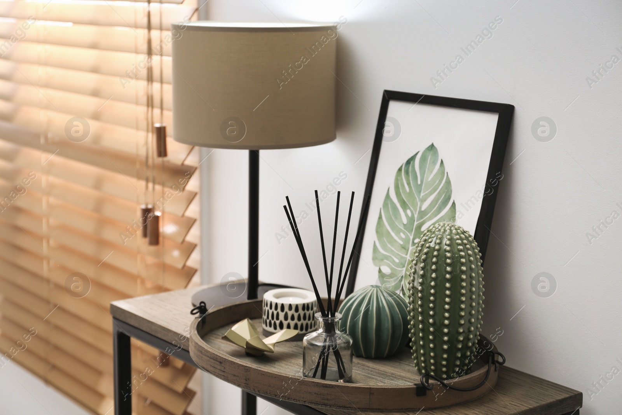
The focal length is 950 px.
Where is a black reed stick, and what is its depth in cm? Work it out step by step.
Position in the image: (328, 280)
Endpoints: (317, 190), (324, 379)
Span in the image = sqrt((324 - 317)^2 + (379 - 190)^2) = 189 px
Actual span: about 22.6 cm
Distance from the camera = focal length * actual span / span in the image = 950 * 22.6 / 189 = 113.6 cm
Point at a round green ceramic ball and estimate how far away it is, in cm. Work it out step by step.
Position in the image: (375, 321)
Endpoints: (362, 288), (388, 356)
Span in the image = sqrt((388 - 362)^2 + (356 - 288)^2) = 73 px
Actual span: about 9.3 cm
Distance from the camera = focal length * actual span / span in the image = 950 * 9.3 / 73 = 121.0 cm
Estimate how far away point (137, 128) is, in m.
1.74
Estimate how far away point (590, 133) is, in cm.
113.1
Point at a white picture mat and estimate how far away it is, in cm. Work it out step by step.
Position in the image: (456, 156)
Endpoints: (355, 289), (472, 111)
Span in the image = sqrt((472 - 355)^2 + (289 - 111)^2) = 213 px
Actual span: about 28.5 cm
Distance from the camera = focal length * actual span / span in the image = 950 * 28.5 / 213 = 127.1 cm
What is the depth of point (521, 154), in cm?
120.0
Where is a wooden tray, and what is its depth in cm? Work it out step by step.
Position in the image: (314, 392)
Endpoints: (189, 345), (486, 392)
Span in the image = sqrt((486 - 189)^2 + (392 - 345)^2) = 301 px
Actual span: about 35.4 cm
Distance from the camera = focal length * actual span / span in the image = 950 * 35.4 / 301 = 111.7 cm
